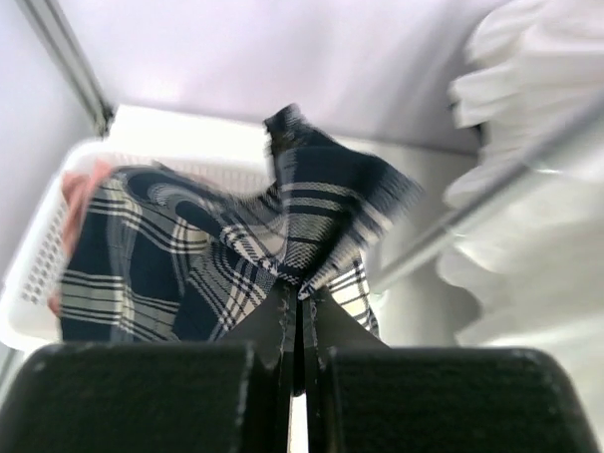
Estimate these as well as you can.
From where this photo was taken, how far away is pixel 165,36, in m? 0.515 m
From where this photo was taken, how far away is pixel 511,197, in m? 0.277 m
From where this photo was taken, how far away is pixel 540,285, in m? 0.309 m
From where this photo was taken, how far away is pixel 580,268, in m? 0.273 m
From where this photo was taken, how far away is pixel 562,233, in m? 0.286 m
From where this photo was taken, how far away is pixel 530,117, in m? 0.358 m
